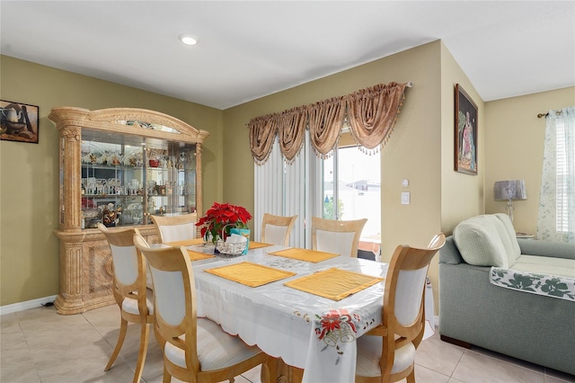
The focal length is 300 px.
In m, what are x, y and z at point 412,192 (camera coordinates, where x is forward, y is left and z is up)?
(2.93, -1.21, -0.01)

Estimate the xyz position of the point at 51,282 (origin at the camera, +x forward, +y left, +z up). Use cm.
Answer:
(339, 263, -102)

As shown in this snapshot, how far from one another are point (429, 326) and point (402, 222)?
1376mm

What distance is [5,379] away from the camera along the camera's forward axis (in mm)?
1981

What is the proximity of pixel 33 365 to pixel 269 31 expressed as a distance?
314 centimetres

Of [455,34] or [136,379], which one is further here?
[455,34]

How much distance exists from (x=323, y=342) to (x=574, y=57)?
3.93 meters

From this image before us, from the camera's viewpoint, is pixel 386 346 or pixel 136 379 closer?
pixel 386 346

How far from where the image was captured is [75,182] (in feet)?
10.5

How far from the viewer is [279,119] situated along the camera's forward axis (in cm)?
404

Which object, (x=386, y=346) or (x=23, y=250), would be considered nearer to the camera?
(x=386, y=346)

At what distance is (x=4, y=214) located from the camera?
3109mm

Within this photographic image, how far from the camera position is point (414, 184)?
291 centimetres

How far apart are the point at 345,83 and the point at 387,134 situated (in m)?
0.85

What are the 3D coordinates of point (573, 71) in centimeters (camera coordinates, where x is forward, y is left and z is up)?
(340, -320, 134)

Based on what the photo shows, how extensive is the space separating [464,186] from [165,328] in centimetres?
326

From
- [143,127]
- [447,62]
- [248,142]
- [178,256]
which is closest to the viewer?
[178,256]

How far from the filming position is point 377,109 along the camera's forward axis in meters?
3.06

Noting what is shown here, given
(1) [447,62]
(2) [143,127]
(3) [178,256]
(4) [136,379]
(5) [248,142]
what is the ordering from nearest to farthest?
(3) [178,256] → (4) [136,379] → (1) [447,62] → (2) [143,127] → (5) [248,142]

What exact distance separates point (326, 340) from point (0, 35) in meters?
3.73

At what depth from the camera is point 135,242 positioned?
4.89 ft

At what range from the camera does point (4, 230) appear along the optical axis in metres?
3.12

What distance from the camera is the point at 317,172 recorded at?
3.79m
